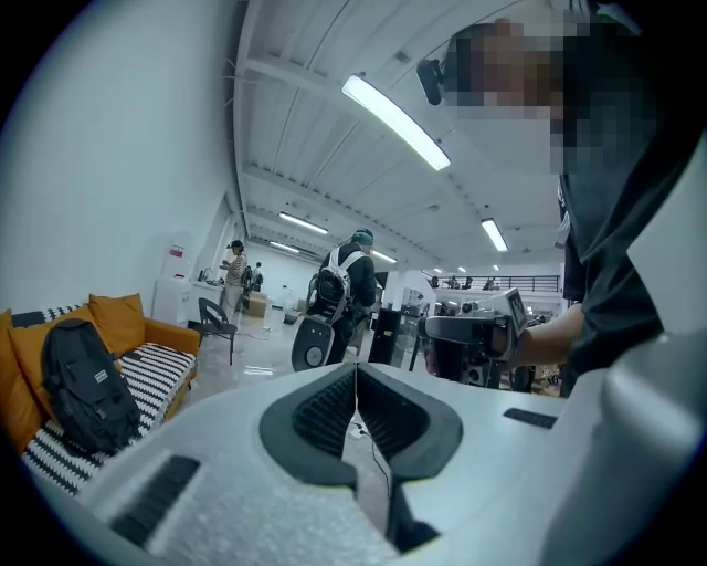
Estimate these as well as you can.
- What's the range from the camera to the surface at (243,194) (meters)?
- That's 2.865 meters.
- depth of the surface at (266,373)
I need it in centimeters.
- Somewhere near 182.9 centimeters.
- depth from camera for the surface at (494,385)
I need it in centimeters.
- Approximately 16.6 centimeters.
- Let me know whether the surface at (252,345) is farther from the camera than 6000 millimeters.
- no
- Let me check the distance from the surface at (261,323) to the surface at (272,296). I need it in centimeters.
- roughly 95.2 centimeters
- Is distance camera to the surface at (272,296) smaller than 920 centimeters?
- yes
